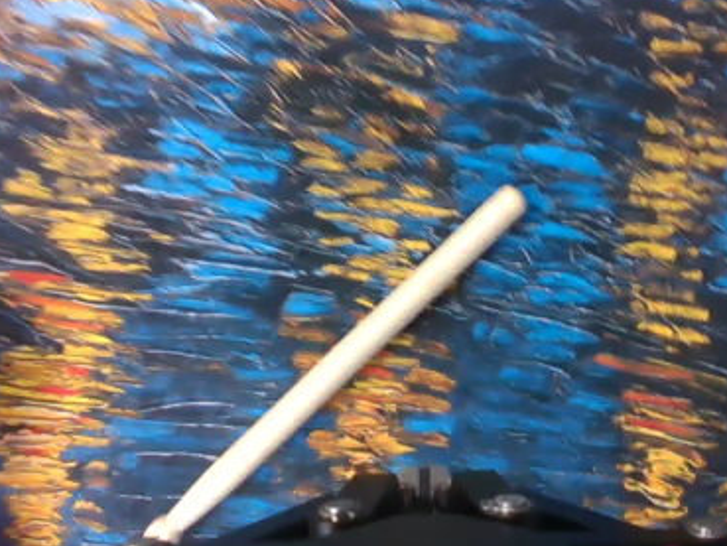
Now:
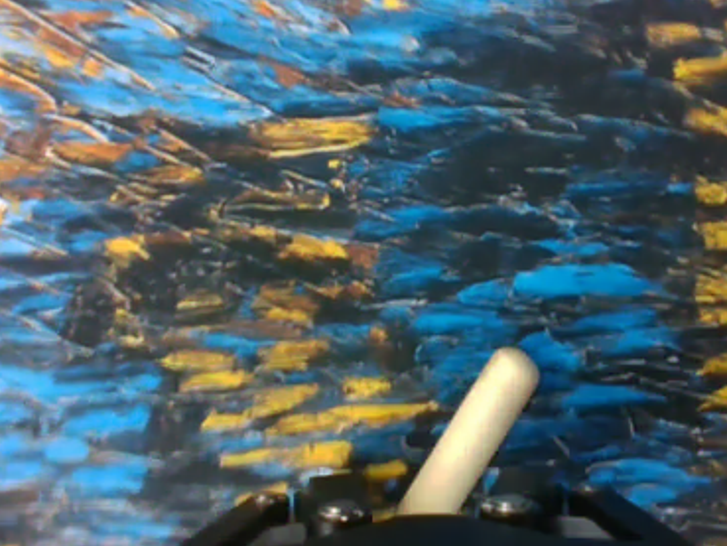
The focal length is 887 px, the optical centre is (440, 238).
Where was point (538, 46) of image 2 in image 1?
[574, 8]
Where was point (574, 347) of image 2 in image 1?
[549, 198]
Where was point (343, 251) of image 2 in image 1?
[423, 104]
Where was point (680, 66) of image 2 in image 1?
[656, 42]
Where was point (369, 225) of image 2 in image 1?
[443, 92]
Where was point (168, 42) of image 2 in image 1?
out of view
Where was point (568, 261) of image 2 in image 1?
[558, 145]
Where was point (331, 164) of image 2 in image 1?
[429, 49]
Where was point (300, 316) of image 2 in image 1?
[386, 137]
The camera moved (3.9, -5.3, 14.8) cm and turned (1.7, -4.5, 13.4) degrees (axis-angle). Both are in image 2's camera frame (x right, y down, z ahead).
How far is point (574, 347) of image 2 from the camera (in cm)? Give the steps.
Match in image 1: (549, 198)
Lens distortion: small
Corrected for the turn = (549, 198) rotated by (-1.7, 4.5, -13.4) degrees = (610, 191)
Shift in y = 191 - 347 = -156 px
Pixels from centre = 191 - 238 = -47 px
Depth = (focal length · move down - pixels from centre · move ahead) / shift = (887 · (-5.3) - (-47) · 14.8) / (-156) = (-4701.1 - (-695.6)) / (-156) = -4005.5 / (-156) = 25.7 cm
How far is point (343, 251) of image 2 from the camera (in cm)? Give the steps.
Match in image 1: (423, 104)
Lens distortion: small
Corrected for the turn = (423, 104) rotated by (-1.7, 4.5, -13.4) degrees = (465, 130)
Shift in x = 465 - 343 = 122 px
Pixels from centre = 465 - 440 = 25 px
Depth = (focal length · move right - pixels from centre · move ahead) / shift = (887 · 3.9 - 25 · 14.8) / 122 = (3459.3 - 370) / 122 = 3089.3 / 122 = 25.3 cm
